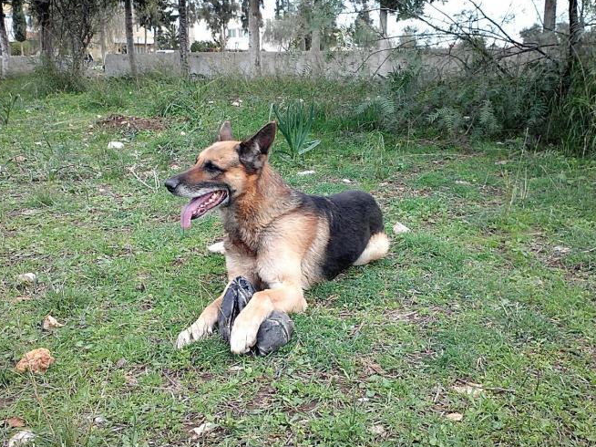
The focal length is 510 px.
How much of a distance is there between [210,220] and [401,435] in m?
3.34

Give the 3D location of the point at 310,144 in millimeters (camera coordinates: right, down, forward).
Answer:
(177, -1144, 7403)

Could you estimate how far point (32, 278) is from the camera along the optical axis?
373 cm

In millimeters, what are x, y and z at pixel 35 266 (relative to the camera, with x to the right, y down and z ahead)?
(-2067, 342, 4001)

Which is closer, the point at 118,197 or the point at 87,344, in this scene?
the point at 87,344

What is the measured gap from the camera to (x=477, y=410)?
2361 millimetres

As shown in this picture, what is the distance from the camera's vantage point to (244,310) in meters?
2.90

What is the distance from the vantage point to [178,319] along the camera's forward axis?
10.6 feet

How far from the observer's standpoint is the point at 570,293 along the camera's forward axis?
3.50 meters

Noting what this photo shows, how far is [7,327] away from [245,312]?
1502mm

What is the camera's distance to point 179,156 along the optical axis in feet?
24.1

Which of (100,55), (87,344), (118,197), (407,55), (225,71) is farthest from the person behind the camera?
(100,55)

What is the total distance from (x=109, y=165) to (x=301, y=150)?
2578 mm

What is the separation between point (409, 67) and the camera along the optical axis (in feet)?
25.6

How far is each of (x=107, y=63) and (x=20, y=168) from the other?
15557 mm

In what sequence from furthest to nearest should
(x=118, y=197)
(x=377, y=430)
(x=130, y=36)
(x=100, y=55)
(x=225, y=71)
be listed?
1. (x=100, y=55)
2. (x=130, y=36)
3. (x=225, y=71)
4. (x=118, y=197)
5. (x=377, y=430)

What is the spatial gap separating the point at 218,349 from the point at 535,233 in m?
3.23

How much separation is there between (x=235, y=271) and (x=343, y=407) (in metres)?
1.35

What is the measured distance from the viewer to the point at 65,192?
19.4ft

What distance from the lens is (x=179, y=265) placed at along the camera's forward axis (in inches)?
163

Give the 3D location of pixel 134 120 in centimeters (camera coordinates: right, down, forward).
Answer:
(-285, -178, 886)

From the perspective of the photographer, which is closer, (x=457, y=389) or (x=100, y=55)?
(x=457, y=389)
